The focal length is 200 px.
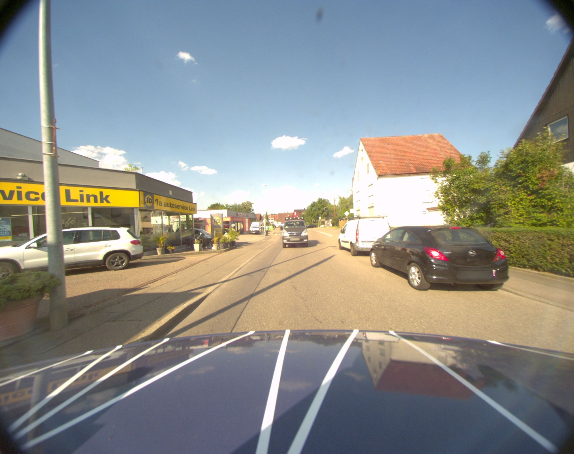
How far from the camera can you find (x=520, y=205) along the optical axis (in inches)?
242

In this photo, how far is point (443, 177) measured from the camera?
987 centimetres

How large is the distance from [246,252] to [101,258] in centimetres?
677

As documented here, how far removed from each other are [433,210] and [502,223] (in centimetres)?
1441

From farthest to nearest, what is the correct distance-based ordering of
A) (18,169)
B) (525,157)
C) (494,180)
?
1. (18,169)
2. (494,180)
3. (525,157)

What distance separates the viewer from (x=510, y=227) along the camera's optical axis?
634 centimetres

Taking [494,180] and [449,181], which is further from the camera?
[449,181]

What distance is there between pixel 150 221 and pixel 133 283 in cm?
1038

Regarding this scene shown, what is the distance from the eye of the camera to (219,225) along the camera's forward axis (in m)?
15.8

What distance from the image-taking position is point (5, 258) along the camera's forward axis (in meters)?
5.87

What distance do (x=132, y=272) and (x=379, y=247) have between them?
901cm

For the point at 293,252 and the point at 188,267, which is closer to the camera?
the point at 188,267

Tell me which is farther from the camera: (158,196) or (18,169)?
(158,196)

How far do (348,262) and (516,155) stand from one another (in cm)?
616

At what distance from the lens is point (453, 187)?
28.8ft

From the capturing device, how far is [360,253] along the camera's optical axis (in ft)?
36.5

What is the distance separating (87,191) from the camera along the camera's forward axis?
851 cm

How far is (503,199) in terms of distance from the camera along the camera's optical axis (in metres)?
6.43

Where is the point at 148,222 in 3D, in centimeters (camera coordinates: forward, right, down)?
(1474, -1020, -47)

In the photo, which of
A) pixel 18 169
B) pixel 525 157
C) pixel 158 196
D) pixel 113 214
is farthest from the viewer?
pixel 113 214

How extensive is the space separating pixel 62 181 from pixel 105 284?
18.1ft

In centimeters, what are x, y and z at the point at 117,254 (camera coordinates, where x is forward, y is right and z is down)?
(747, -632, 94)

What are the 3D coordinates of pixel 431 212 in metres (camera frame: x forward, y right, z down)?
(19.47, 13.87, -1.61)
